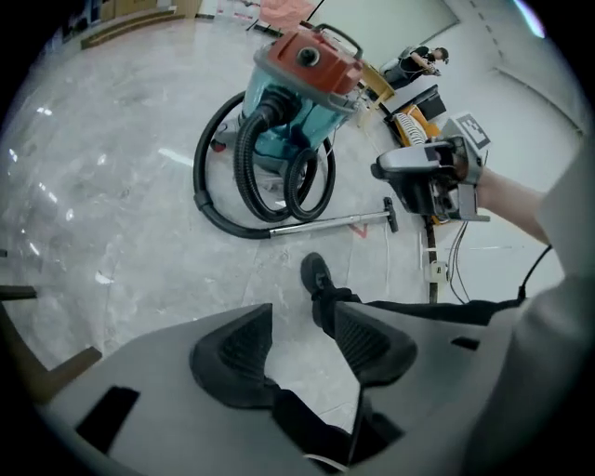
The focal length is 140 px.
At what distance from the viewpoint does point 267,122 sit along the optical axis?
216 mm

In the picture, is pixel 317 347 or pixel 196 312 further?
pixel 317 347

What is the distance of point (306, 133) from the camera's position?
0.336 metres

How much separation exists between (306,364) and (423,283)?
1.367 metres

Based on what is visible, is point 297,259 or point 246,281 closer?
point 246,281

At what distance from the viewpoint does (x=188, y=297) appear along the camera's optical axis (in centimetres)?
30.8

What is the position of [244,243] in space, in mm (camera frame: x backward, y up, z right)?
(-414, -15, -173)

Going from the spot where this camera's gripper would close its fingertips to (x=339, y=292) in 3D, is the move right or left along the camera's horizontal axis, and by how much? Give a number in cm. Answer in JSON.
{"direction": "right", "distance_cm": 11.1}

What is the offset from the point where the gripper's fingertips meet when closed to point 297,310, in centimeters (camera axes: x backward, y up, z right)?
(-34.2, -19.4, -1.7)

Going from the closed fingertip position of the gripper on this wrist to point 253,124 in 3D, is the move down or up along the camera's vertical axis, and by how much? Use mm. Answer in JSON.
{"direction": "up", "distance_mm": 255}

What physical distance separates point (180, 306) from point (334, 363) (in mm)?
608

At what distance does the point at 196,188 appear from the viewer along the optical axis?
0.339m

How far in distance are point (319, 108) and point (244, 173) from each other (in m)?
0.232

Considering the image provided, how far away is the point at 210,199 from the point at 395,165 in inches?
16.96

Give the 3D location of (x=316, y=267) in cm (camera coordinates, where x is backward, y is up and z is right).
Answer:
(-46.4, -9.8, 5.4)

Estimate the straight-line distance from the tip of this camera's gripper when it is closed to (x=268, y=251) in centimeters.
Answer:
35.6

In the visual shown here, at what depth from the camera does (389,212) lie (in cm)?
81.1

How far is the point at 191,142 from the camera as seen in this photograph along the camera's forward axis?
1.214 feet

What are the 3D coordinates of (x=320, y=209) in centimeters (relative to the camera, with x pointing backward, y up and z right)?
(-52.3, 10.8, 7.5)

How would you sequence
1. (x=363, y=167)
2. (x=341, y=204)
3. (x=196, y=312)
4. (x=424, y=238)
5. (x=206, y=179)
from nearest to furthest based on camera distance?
(x=196, y=312), (x=206, y=179), (x=341, y=204), (x=363, y=167), (x=424, y=238)

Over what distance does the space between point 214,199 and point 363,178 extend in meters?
0.836

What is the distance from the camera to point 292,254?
487 mm

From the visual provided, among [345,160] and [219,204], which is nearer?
[219,204]

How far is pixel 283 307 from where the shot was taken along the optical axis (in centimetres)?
43.1

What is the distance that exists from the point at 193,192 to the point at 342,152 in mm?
818

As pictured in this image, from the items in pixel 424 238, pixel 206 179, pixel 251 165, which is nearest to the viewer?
pixel 251 165

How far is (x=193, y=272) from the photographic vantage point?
329 mm
